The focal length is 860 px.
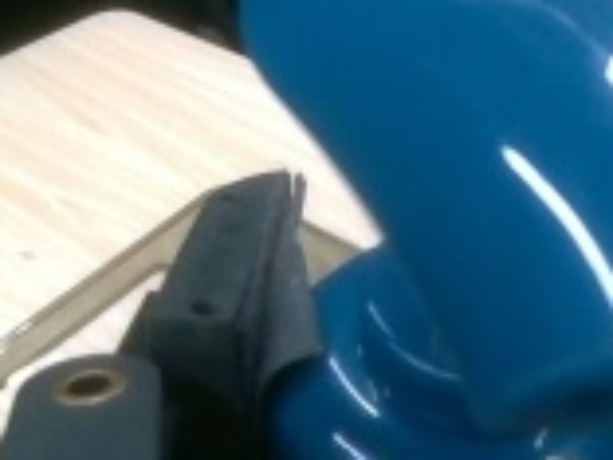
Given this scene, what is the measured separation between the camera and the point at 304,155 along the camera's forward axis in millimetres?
489

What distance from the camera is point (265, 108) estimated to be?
1.733ft

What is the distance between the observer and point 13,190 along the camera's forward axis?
0.479 meters

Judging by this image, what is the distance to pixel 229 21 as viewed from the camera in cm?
153.0

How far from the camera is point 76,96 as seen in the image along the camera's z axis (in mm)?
551

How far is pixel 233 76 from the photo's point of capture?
0.557 meters

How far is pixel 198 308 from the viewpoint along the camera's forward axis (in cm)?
7.5

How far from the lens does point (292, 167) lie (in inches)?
18.94

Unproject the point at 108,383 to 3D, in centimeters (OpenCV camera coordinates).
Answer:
(-1.6, 1.2, 7.1)

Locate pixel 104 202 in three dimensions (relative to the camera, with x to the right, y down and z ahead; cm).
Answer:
(-10.7, -1.5, 46.6)

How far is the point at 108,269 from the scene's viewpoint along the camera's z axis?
315 millimetres
